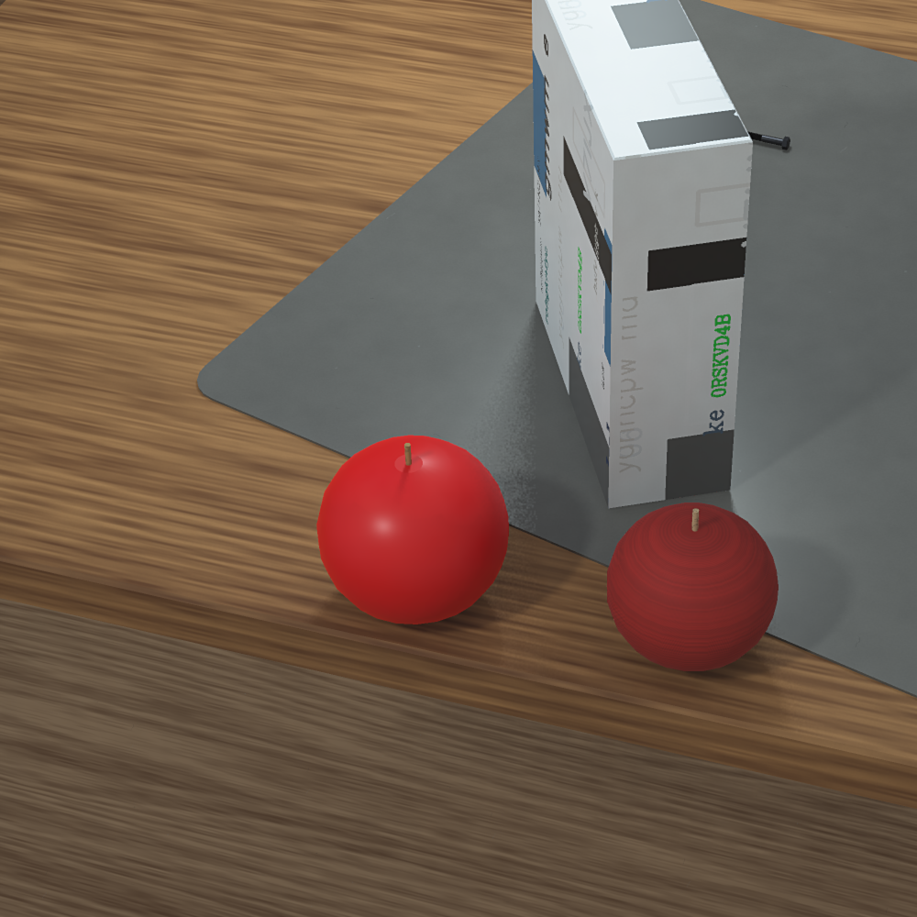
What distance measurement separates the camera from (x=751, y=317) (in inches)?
42.30

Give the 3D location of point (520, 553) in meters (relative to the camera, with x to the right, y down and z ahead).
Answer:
(0.027, 0.042, 0.956)

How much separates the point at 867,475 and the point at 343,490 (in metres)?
0.250

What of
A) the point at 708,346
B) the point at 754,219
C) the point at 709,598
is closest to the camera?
the point at 709,598

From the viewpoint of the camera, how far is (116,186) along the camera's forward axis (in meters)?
1.183

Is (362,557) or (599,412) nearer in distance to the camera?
(362,557)

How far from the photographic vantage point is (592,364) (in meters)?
0.959

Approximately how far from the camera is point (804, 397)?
40.44 inches

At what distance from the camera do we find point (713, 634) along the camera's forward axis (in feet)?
2.820

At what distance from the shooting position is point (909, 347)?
1.053 metres

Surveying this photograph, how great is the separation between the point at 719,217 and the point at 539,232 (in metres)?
0.183

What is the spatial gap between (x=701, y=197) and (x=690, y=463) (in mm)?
142

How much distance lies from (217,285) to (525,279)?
0.158 meters

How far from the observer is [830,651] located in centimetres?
90.3

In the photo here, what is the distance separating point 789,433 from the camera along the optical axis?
1.008 m

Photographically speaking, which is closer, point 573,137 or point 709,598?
point 709,598

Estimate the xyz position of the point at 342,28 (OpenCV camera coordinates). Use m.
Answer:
(-0.070, -0.258, 1.301)
